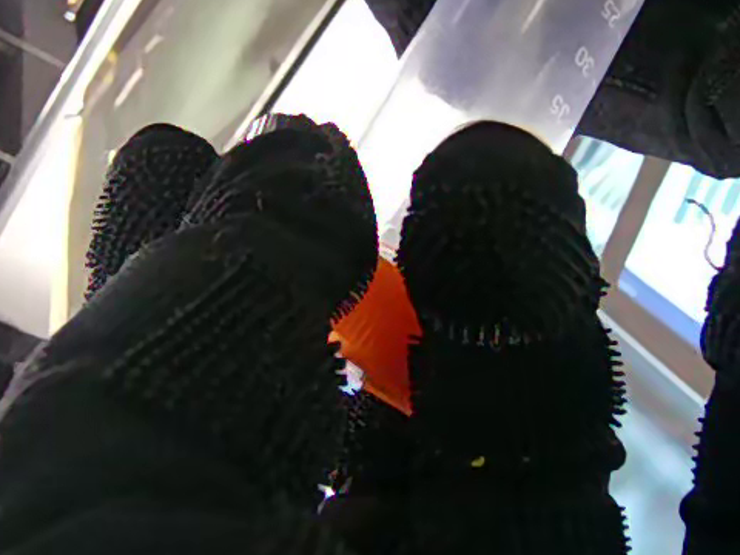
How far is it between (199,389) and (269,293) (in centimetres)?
1.4

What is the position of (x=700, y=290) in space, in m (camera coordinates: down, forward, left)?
(0.012, 0.783, -0.302)

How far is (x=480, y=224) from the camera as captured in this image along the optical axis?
0.11 meters

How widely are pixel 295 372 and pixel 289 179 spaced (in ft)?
0.09

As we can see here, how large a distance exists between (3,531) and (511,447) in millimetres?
72

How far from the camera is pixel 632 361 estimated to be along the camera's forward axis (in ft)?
2.64

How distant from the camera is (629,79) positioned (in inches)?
6.86

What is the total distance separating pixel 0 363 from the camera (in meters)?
3.46

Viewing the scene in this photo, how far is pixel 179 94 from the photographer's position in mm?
1851

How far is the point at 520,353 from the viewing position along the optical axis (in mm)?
117

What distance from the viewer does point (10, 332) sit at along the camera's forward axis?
139.98 inches

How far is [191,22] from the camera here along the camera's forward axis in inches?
81.97

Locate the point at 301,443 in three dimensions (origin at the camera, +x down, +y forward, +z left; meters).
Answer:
(0.016, 0.080, 0.007)

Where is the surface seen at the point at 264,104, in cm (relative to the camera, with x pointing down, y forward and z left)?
(-30.1, 145.0, 18.4)

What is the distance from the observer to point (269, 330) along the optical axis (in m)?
0.08
